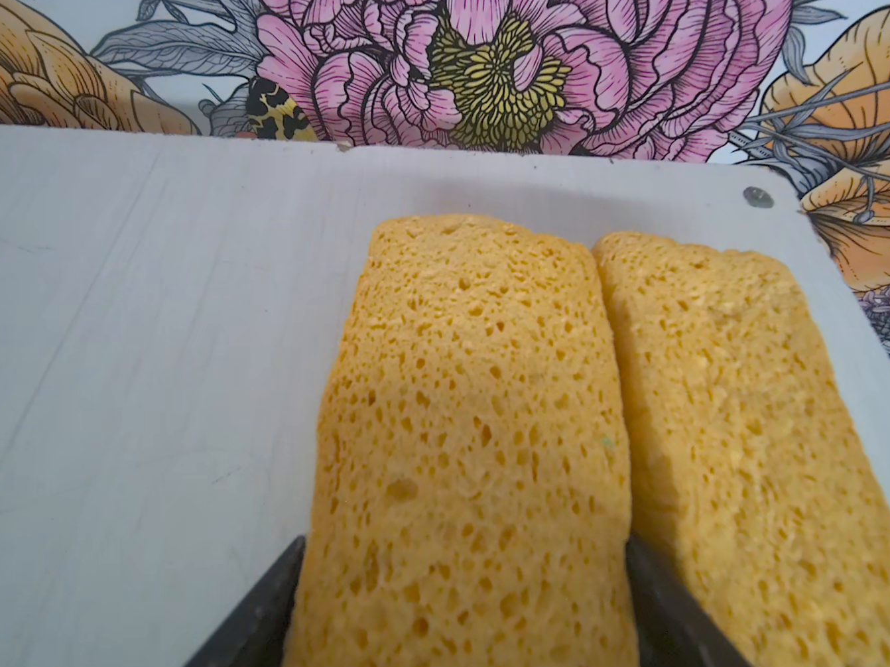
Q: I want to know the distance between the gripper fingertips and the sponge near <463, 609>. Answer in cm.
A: I'd put it at 2.7 cm.
